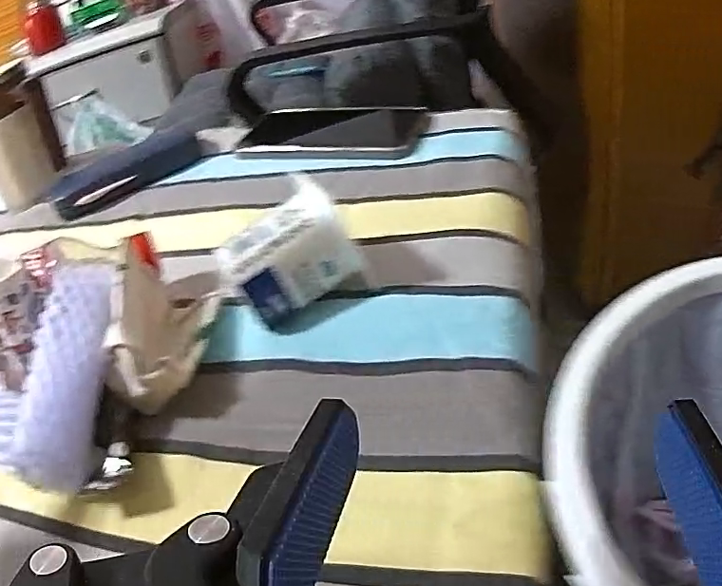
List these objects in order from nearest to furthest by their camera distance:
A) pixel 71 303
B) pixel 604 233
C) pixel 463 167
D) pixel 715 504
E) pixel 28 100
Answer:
pixel 715 504 → pixel 71 303 → pixel 463 167 → pixel 28 100 → pixel 604 233

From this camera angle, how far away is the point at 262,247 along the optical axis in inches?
10.81

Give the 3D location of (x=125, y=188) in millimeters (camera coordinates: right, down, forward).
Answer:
(-207, -85, 474)

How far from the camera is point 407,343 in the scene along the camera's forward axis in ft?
0.886

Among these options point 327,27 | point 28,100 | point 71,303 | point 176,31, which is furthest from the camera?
point 327,27

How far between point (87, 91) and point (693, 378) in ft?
3.226

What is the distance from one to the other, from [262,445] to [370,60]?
47.7 cm

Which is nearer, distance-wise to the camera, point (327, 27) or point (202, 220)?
point (202, 220)

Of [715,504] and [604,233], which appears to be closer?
[715,504]

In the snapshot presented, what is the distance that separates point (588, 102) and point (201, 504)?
64.0 centimetres

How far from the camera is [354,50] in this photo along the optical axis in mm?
607

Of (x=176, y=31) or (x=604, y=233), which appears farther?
(x=176, y=31)

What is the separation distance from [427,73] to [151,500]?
0.534 m

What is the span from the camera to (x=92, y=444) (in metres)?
0.232

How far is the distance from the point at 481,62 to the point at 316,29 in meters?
0.686

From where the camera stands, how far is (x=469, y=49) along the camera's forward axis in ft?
1.956

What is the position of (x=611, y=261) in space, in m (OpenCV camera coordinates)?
(0.346, -0.043, 0.761)

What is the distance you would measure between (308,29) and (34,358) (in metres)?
1.096

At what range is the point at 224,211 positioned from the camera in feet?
1.361

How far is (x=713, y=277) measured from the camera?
25.6 cm

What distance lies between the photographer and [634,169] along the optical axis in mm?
674

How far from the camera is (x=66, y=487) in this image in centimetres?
21.9

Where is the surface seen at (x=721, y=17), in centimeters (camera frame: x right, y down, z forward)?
(41.1, -33.2, 54.1)
